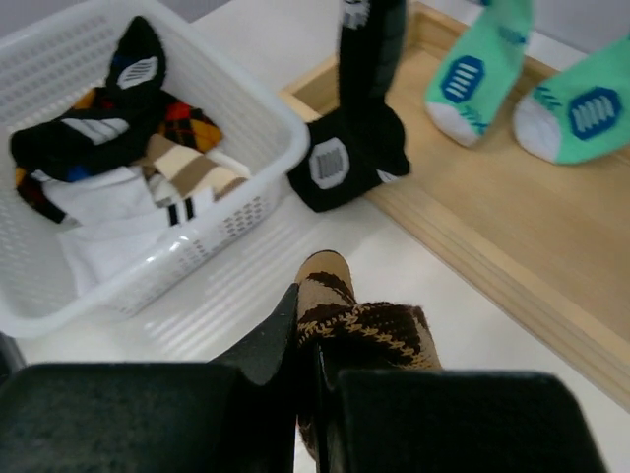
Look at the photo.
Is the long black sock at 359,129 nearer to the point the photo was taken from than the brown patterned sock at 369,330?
no

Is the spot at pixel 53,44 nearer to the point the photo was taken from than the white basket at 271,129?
no

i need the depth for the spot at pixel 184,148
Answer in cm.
around 40.0 cm

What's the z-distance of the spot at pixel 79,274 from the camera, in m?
around 0.350 m

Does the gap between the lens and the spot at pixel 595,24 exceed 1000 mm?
no

